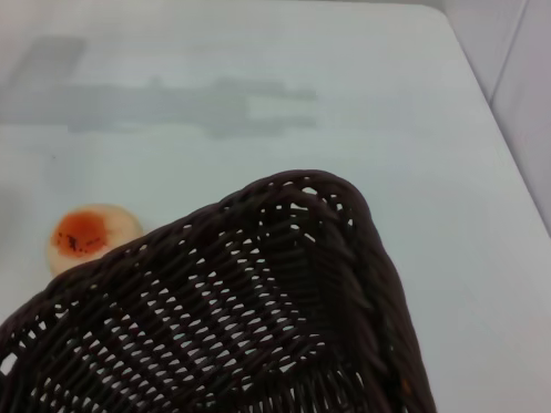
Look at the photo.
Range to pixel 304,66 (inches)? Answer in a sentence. The camera sees pixel 304,66 at a depth of 23.4 inches.
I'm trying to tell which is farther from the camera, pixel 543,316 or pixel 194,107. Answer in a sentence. Of the pair pixel 543,316 and pixel 194,107, the one farther out is pixel 194,107.
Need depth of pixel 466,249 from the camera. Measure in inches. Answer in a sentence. The distance from the camera to pixel 466,249 comes out to 17.7 inches.
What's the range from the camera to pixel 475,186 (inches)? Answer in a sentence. Measured from the camera, pixel 475,186 is 19.6 inches away.
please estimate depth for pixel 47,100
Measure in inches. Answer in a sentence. The photo places pixel 47,100 at a depth of 20.9 inches.
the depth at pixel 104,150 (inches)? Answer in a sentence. The estimated depth of pixel 104,150 from the camera is 19.3 inches.
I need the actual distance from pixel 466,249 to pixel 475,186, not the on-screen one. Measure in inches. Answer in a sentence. Measured in 3D, the distance from pixel 466,249 to pixel 475,186 is 2.6 inches.
